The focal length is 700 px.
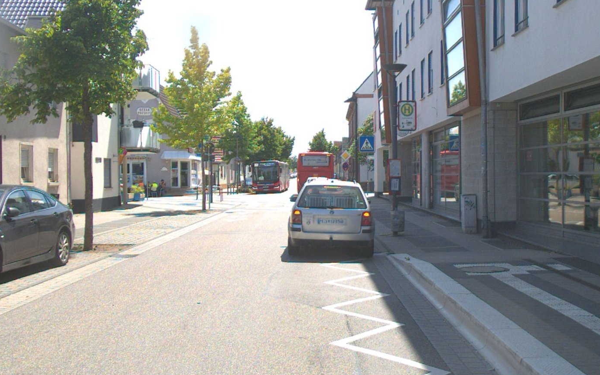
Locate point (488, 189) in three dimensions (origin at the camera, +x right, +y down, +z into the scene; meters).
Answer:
(4.64, 0.05, 17.06)

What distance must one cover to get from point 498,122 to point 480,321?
10836 millimetres

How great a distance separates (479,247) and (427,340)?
8.48 m

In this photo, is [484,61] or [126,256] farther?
[484,61]

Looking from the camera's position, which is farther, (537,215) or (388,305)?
(537,215)

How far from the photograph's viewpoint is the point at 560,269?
10.1 m

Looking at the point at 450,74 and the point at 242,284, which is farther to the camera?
the point at 450,74

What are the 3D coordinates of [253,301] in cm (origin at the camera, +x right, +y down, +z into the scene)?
(-58, 134, 869)

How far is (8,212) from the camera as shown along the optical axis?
10910 millimetres

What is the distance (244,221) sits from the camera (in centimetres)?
2415

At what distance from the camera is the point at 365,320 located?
7601 mm

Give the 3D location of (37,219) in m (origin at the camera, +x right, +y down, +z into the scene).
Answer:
(-4.30, 0.50, 11.68)

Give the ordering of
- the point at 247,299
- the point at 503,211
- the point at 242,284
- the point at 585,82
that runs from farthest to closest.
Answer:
1. the point at 503,211
2. the point at 585,82
3. the point at 242,284
4. the point at 247,299

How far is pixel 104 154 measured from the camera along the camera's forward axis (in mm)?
33761

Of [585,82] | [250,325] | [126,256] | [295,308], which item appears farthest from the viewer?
[126,256]

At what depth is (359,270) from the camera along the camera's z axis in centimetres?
1164

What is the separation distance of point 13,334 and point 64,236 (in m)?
5.94

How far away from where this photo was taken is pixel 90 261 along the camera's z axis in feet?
43.7

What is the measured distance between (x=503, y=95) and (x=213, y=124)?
19073 millimetres

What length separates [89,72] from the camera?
15.2m

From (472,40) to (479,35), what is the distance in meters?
0.25

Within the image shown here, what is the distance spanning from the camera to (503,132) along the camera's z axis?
55.5 ft

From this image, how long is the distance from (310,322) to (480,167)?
11.8 m
